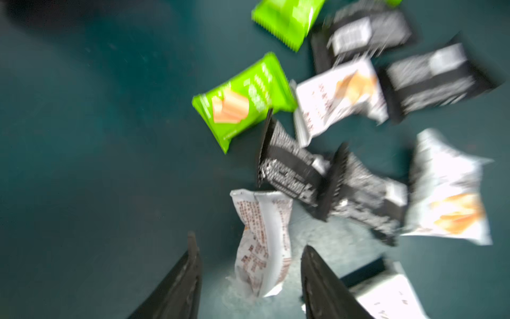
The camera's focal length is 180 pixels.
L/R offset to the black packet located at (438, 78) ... right 15.3 centimetres
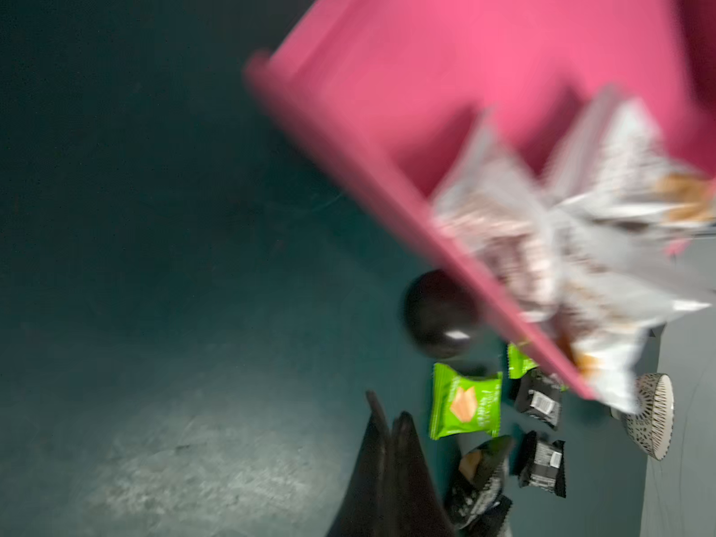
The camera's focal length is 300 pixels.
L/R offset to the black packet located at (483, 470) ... right 7.1 centimetres
